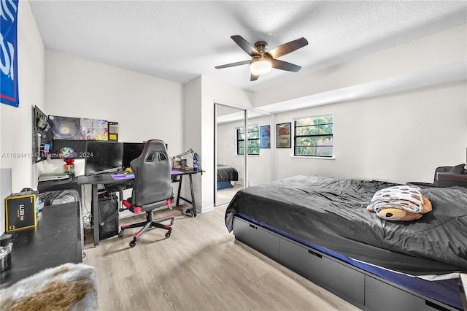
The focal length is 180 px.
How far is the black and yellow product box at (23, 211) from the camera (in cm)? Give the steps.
Edges: (21, 192), (21, 229)
Actual size ≈ 21.2 cm
Apparent size = 229 − 192 = 37 px
Depth = focal length × actual size / apparent size = 180 × 21.2 / 37 = 103.1 cm
